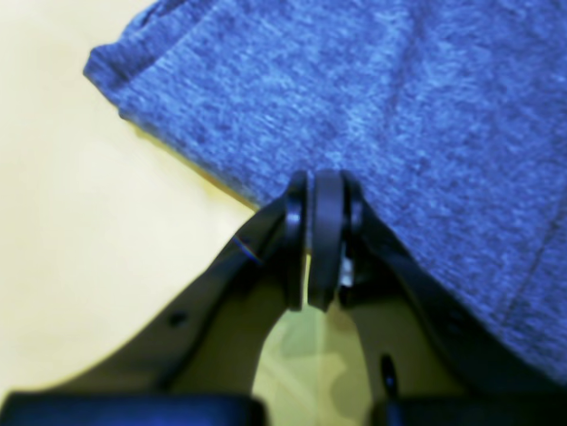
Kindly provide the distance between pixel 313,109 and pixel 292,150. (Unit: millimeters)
20 millimeters.
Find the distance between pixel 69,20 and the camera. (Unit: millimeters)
151 millimeters.
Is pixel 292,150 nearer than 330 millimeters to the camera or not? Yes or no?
Yes.
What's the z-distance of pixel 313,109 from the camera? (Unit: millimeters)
136 millimeters.
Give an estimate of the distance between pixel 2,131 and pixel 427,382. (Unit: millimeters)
182 millimeters.
